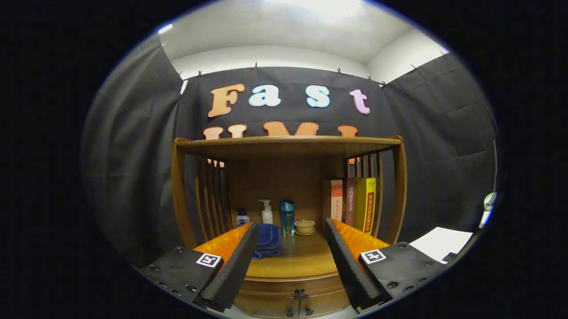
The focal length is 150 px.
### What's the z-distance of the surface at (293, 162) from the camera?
64.2 cm or so.

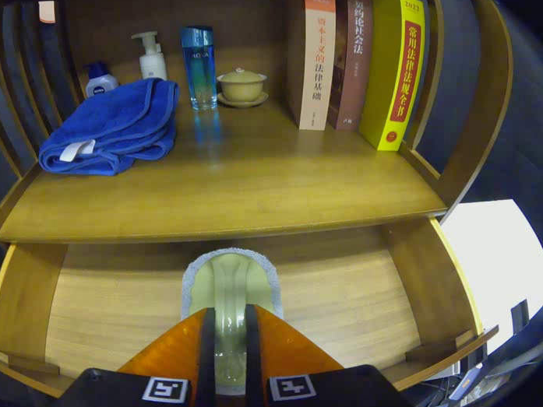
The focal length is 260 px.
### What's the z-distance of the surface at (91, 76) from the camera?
32.1 cm or so.

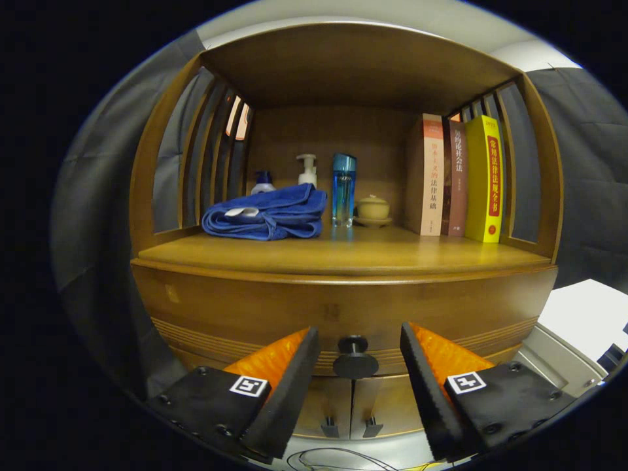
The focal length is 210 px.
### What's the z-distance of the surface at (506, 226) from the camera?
25.7 cm or so.

